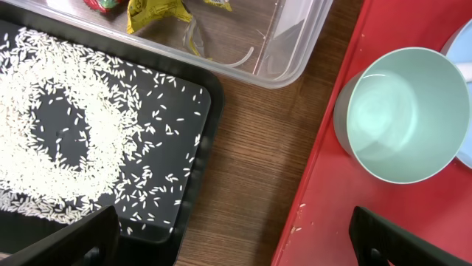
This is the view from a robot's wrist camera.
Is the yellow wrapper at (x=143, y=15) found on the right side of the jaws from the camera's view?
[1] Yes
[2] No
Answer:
2
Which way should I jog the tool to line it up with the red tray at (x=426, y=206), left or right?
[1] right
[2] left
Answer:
1
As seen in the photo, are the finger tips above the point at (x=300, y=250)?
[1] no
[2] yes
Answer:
2
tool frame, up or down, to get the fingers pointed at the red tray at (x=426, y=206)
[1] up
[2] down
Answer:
2
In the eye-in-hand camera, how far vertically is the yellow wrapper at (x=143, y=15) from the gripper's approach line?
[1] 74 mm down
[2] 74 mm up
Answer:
2
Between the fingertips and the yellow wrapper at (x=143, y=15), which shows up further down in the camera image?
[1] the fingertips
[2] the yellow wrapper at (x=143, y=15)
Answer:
1
